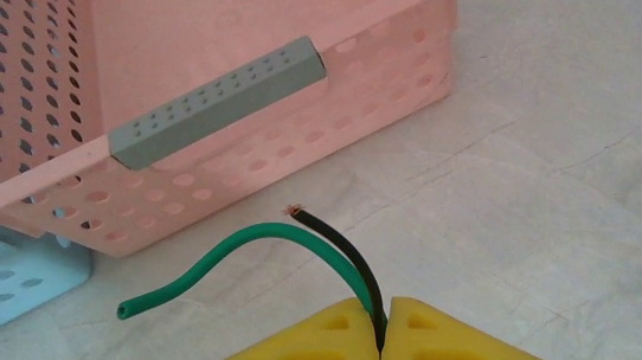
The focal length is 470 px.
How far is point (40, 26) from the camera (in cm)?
27.5
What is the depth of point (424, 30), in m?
0.19
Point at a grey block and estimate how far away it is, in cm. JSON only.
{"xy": [196, 115], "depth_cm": 16.1}
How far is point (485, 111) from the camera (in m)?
0.23
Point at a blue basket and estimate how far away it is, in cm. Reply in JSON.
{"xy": [43, 267], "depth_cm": 20.9}
